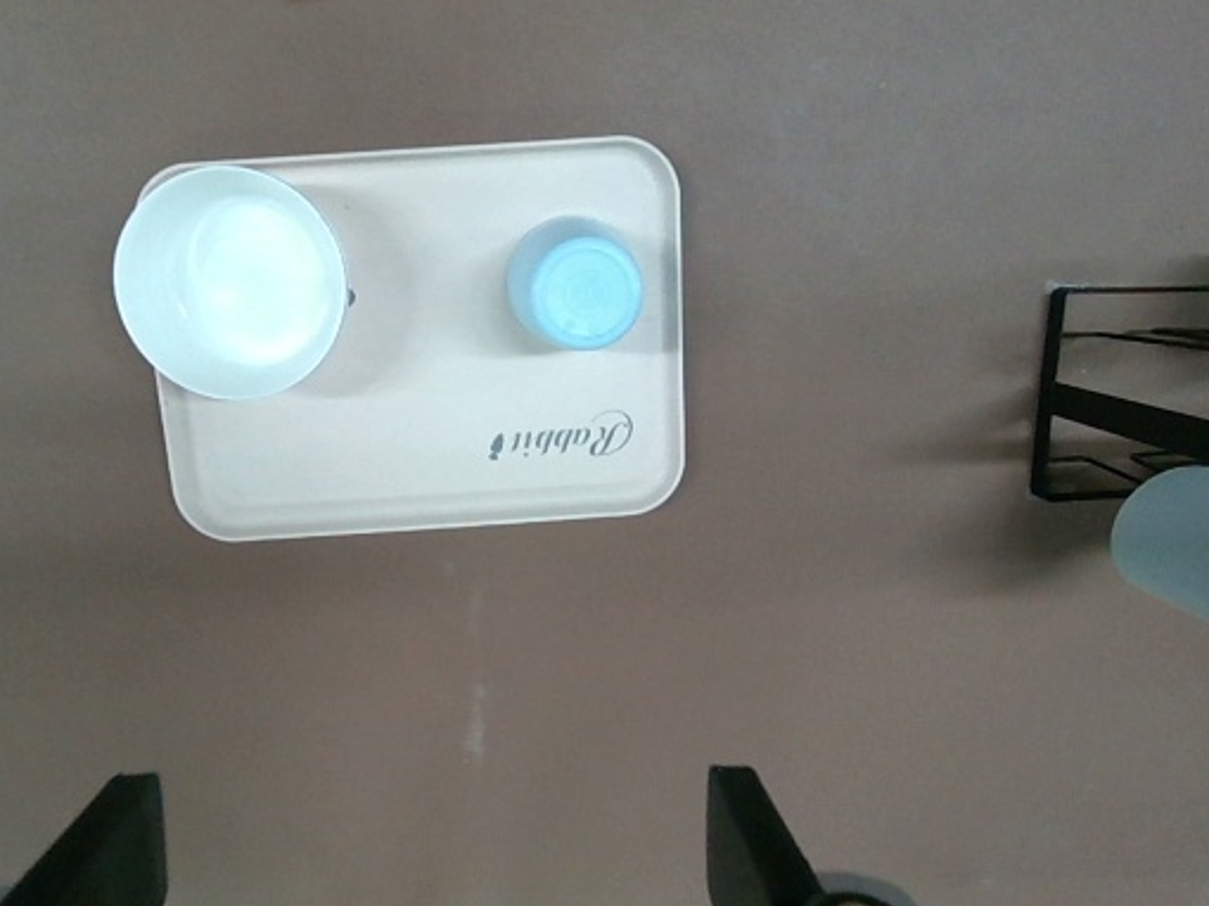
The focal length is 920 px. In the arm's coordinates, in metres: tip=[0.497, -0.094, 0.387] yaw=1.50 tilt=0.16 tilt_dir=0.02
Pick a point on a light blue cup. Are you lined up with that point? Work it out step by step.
Light blue cup: at (572, 276)
Spot straight below the gripper: (471, 382)
Gap right in the picture: about 0.051 m
Gap up in the picture: about 0.068 m
Picture right, in the arm's axes = (cos(yaw), sin(yaw)) = (cos(1.50), sin(1.50)) = (0.071, 0.997)
Picture up, in the arm's axes = (-sin(yaw), cos(yaw)) = (-0.997, 0.071)
Move = gap right * picture right + gap up * picture up = 0.051 * (0.071, 0.997) + 0.068 * (-0.997, 0.071) = (-0.064, 0.056) m
Target = tip + move = (0.497, -0.094) + (-0.064, 0.056) = (0.433, -0.038) m
Distance to move = sqrt((-0.064)^2 + 0.056^2) = 0.085 m
Lined up (within 0.02 m)? 0.085 >= 0.02, so no
